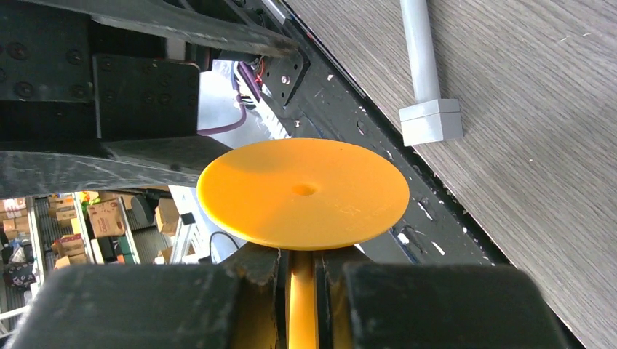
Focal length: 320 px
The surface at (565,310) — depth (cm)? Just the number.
20.3

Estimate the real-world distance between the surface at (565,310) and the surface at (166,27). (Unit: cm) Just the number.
27.4

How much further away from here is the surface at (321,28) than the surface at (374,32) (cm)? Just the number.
4.9

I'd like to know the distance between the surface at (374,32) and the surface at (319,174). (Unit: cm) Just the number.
21.7

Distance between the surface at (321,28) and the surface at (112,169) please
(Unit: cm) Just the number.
27.2

